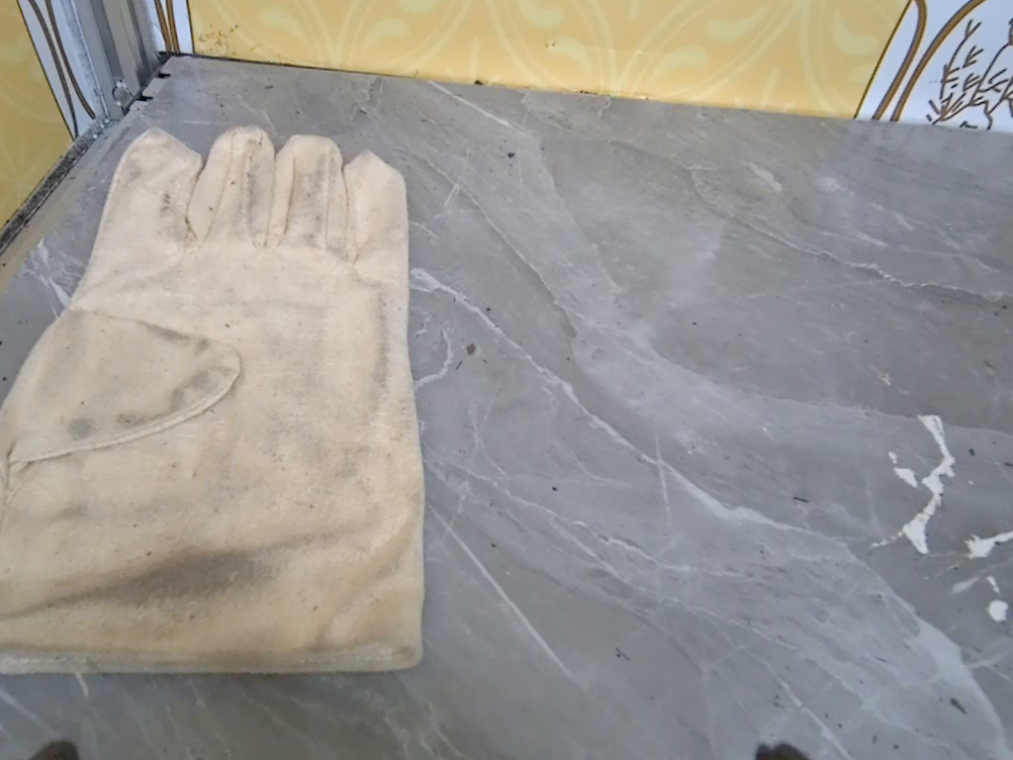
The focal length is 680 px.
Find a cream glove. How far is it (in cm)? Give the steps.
Location: (203, 464)
Endpoints: (6, 399), (412, 399)
Size in pixels = 412 − 6 = 406 px
True size ≈ 14.0 cm
Depth = focal length × true size ÷ size in pixels = 680 × 14.0 ÷ 406 = 23.4 cm
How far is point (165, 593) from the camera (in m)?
0.195
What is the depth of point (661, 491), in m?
0.224
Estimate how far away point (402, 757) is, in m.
0.174
